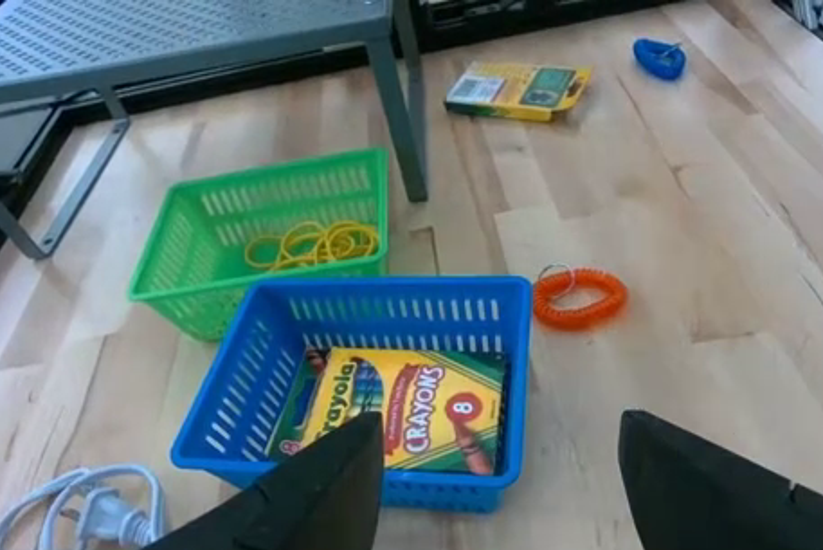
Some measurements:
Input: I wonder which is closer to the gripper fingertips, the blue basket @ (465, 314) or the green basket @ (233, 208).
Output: blue basket
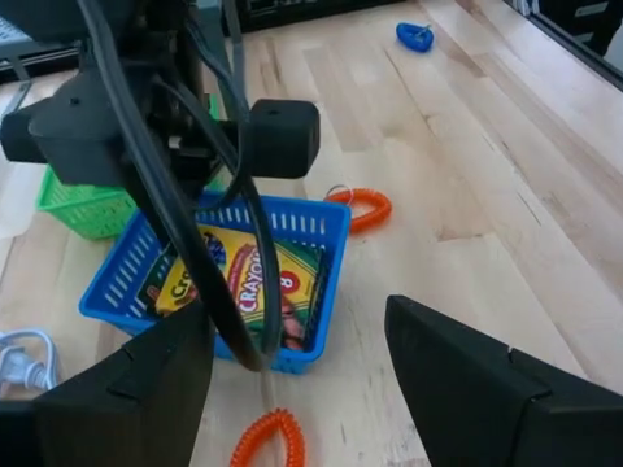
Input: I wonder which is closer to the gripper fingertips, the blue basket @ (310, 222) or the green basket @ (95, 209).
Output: blue basket
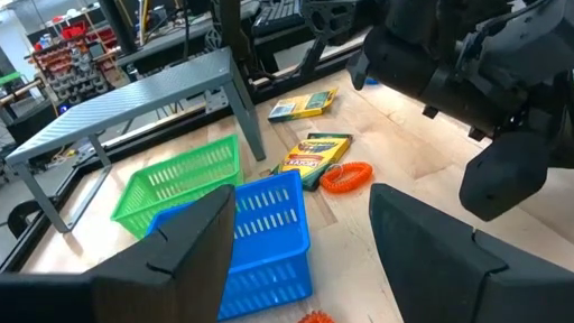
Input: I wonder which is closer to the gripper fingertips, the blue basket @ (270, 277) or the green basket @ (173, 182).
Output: blue basket
